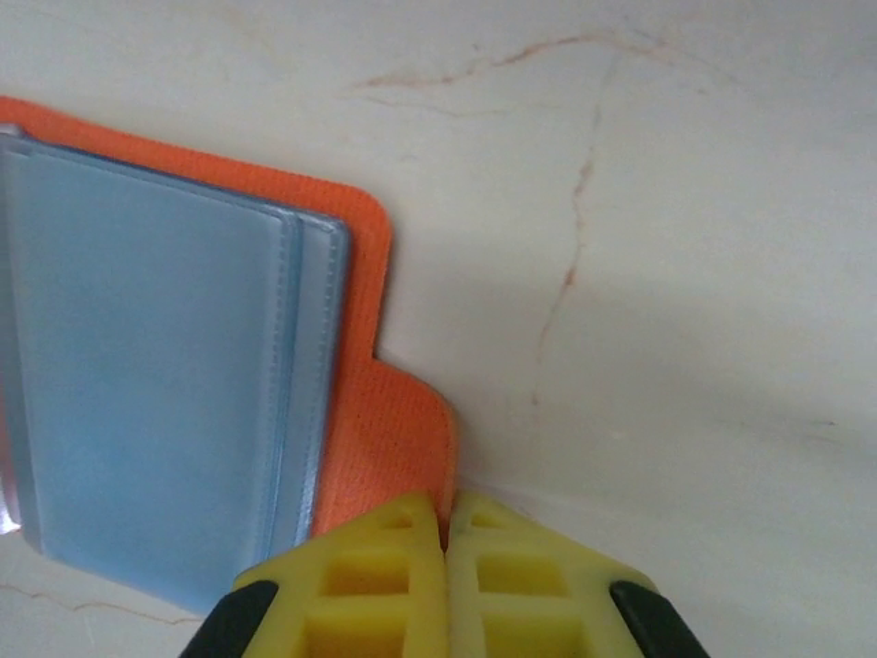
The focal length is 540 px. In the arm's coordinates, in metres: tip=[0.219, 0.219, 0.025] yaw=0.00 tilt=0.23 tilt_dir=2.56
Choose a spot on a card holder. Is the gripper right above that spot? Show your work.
Card holder: at (165, 398)
Spot straight below the gripper: (456, 478)
Gap right in the image ~ -0.057 m
Gap up in the image ~ 0.015 m
Image right, in the arm's axes = (cos(yaw), sin(yaw)) = (cos(0.00), sin(0.00)) = (1.000, 0.000)
Image up, in the arm's axes = (-sin(yaw), cos(yaw)) = (0.000, 1.000)
Move = gap right * image right + gap up * image up = -0.057 * (1.000, 0.000) + 0.015 * (0.000, 1.000) = (-0.057, 0.015) m
Target = tip + move = (0.219, 0.219) + (-0.057, 0.015) = (0.162, 0.234) m
Distance to move = sqrt((-0.057)**2 + 0.015**2) = 0.059 m
Lined up (within 0.02 m)? 0.059 >= 0.02, so no
